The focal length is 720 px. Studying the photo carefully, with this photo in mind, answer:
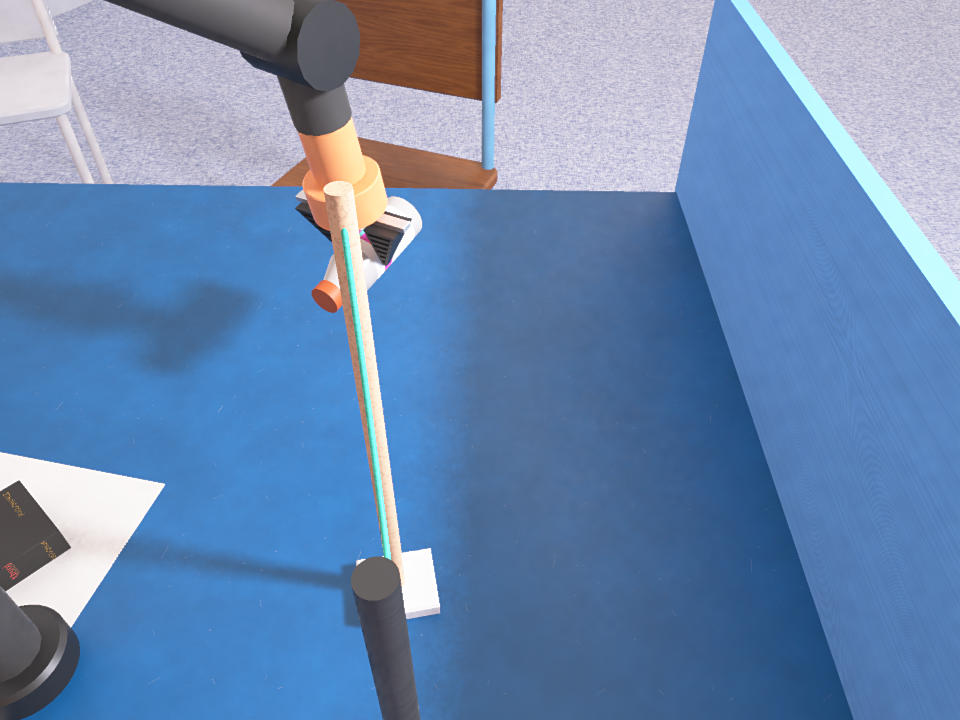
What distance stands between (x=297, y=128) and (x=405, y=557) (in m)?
0.380

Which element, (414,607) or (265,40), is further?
(414,607)

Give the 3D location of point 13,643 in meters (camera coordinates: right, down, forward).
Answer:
(-0.346, 0.210, 0.535)

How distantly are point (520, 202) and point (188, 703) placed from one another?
804 mm

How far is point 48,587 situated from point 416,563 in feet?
1.073

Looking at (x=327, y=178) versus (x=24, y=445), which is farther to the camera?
(x=24, y=445)

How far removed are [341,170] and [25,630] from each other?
436 millimetres

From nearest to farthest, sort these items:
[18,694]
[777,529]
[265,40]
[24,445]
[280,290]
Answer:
[265,40] < [18,694] < [777,529] < [24,445] < [280,290]

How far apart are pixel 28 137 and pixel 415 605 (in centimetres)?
287.2

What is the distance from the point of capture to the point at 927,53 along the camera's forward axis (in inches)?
131.98

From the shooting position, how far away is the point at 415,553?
651 millimetres

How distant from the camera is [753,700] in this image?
0.573 metres

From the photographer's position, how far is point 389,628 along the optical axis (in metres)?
0.215

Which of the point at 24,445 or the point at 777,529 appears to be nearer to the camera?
the point at 777,529

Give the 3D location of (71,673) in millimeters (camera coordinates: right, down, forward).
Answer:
(-327, 251, 578)

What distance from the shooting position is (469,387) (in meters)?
0.824

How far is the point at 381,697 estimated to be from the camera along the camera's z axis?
0.823ft

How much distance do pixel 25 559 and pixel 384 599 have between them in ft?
1.915

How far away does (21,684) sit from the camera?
0.545 metres

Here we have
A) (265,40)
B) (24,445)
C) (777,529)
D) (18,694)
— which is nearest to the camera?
(265,40)

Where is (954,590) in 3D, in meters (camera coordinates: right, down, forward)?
(0.291, 0.142, 0.444)

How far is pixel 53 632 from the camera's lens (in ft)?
1.886

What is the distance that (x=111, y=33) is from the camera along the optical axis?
11.535 feet
